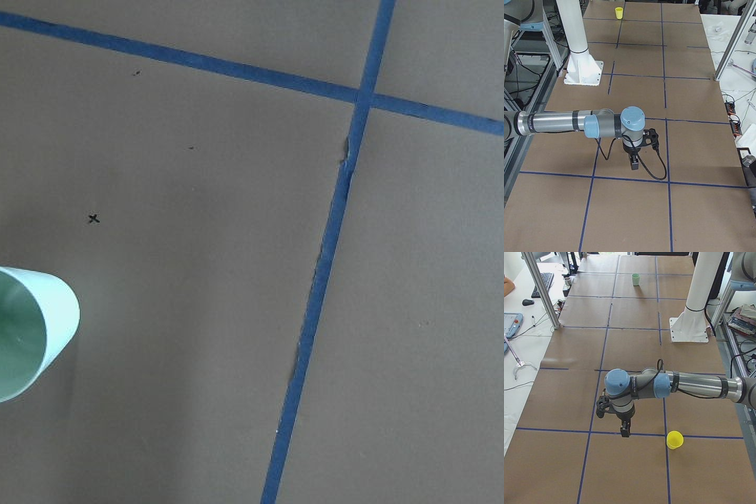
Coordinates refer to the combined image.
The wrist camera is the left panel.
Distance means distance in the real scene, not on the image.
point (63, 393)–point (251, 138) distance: 22.2 centimeters.
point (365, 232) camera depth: 34.0 centimeters.
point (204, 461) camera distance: 34.0 centimeters.
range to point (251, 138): 33.7 centimeters.
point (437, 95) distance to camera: 33.9 centimeters.
